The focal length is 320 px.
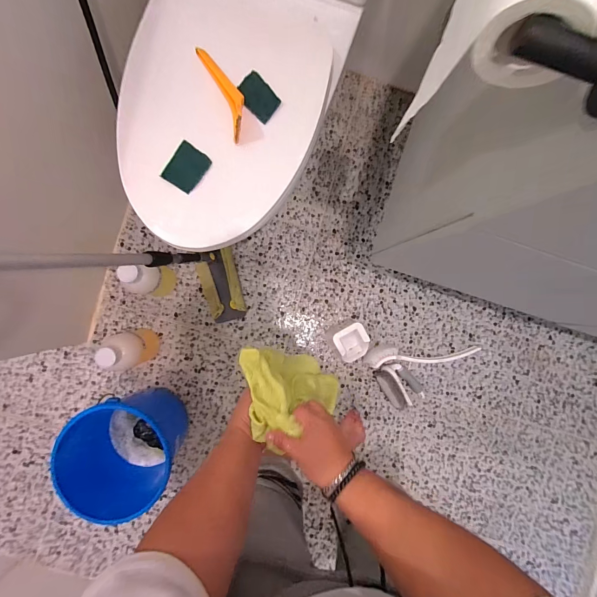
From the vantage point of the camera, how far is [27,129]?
0.774 m

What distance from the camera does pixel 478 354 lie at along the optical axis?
40.22 inches

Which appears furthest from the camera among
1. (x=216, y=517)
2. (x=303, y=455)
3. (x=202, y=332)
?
(x=202, y=332)

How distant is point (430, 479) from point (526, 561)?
1.307ft

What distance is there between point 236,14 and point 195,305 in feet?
2.273

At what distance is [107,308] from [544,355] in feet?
4.536

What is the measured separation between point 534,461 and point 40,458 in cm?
153.0

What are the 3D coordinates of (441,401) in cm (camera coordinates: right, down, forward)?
(45.4, 32.6, 100.7)

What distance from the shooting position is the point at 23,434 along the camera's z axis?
3.073 feet

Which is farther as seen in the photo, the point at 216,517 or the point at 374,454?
the point at 374,454

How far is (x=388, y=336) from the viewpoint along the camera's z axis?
1.005 meters

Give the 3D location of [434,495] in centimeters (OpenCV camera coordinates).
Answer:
(43.0, 62.1, 99.7)

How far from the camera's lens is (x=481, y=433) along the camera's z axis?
100.8cm

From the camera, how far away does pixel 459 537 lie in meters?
0.269

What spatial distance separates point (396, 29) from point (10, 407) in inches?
58.69

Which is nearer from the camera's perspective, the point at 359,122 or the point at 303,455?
the point at 303,455

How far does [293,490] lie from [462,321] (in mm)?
738

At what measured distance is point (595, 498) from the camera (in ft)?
3.284

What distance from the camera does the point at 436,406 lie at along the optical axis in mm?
1006

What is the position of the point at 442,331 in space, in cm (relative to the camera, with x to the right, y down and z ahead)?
(46.6, 10.7, 102.1)

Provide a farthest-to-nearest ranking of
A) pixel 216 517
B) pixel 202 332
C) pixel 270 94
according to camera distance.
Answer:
1. pixel 202 332
2. pixel 270 94
3. pixel 216 517

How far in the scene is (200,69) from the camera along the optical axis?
0.531 m

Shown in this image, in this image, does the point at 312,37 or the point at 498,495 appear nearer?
the point at 312,37
